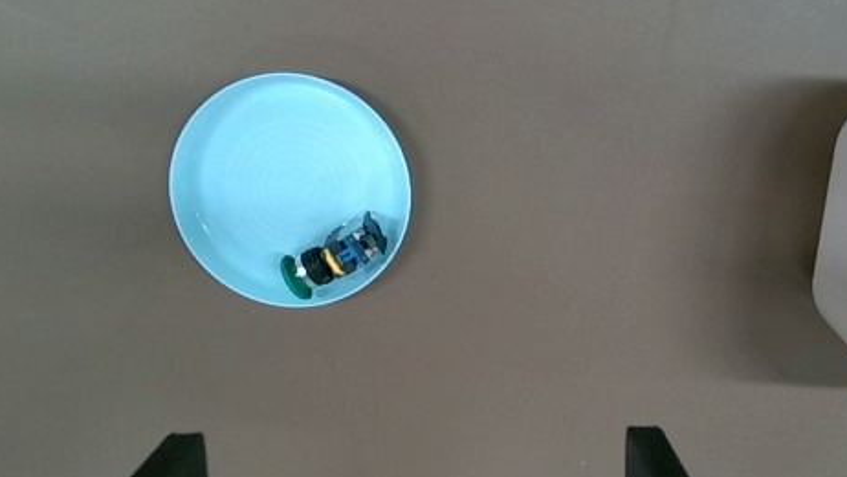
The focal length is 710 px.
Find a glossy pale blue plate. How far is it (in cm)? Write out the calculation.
Pixel: (283, 156)
Opposite edges: (169, 190), (409, 190)
Size in pixels = 409 - 169 = 240 px
Actual size ≈ 18.5 cm
Depth = focal length × actual size / size in pixels = 710 × 18.5 / 240 = 54.7 cm
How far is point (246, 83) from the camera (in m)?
0.536
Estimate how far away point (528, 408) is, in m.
0.609
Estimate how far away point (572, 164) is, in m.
0.558
